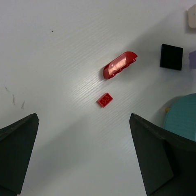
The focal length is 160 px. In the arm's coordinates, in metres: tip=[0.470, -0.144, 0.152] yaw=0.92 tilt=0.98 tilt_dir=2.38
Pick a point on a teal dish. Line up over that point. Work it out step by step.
Teal dish: pixel (187, 110)
Spot straight below the gripper: (74, 116)
Offset right in the picture: about 0.177 m
Offset up in the picture: about 0.007 m
Picture right, in the arm's axes = (cos(yaw), sin(yaw)) = (cos(0.92), sin(0.92)) = (0.606, 0.796)
Picture up, in the arm's axes = (-sin(yaw), cos(yaw)) = (-0.796, 0.606)
Move = offset right * picture right + offset up * picture up = 0.177 * (0.606, 0.796) + 0.007 * (-0.796, 0.606) = (0.102, 0.145) m
New position = tip + move = (0.470, -0.144) + (0.102, 0.145) = (0.572, 0.001) m
Distance to move = sqrt(0.102^2 + 0.145^2) = 0.177 m
Lined up already (within 0.02 m)? 0.177 >= 0.02, so no
